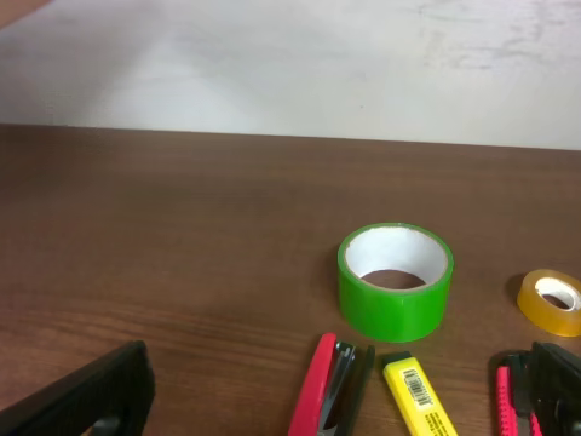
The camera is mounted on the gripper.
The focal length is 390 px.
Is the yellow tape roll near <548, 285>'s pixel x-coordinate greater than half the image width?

yes

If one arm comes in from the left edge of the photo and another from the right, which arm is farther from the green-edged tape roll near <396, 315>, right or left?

left

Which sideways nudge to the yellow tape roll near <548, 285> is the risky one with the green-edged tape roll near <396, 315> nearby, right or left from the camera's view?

left

